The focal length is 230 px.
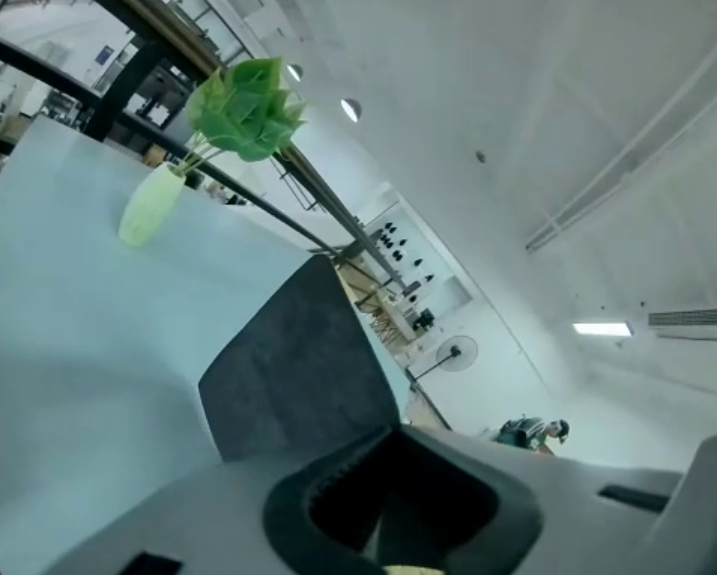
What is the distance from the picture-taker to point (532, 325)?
11.193 ft

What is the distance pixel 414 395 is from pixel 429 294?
2.871 metres

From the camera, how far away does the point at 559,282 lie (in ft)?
10.449

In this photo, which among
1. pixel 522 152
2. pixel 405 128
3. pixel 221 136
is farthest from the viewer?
pixel 405 128

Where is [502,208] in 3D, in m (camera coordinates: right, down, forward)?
(2.687, -1.577, 3.734)

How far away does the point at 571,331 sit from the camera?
312.9 cm

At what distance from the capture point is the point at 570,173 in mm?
1954

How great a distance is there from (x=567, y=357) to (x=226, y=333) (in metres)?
5.110

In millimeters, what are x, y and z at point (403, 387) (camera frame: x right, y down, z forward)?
(188, 429, 897)

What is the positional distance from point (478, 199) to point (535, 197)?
118.3 cm

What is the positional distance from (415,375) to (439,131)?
15.665ft

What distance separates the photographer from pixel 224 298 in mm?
384

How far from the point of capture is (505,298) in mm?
3632

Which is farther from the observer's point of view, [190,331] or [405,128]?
[405,128]

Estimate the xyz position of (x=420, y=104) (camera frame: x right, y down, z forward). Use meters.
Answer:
(1.045, -3.487, 3.629)

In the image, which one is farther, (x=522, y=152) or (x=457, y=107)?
(x=457, y=107)

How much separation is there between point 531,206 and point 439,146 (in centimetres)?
223.4

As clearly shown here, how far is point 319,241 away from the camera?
50.94 inches

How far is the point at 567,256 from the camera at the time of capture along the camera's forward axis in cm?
272.8

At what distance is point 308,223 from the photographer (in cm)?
329.5

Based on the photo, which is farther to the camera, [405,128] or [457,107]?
[405,128]

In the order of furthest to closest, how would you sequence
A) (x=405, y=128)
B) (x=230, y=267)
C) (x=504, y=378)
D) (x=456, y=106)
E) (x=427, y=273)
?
(x=427, y=273) > (x=405, y=128) > (x=504, y=378) > (x=456, y=106) > (x=230, y=267)

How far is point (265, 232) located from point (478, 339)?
409.2 centimetres
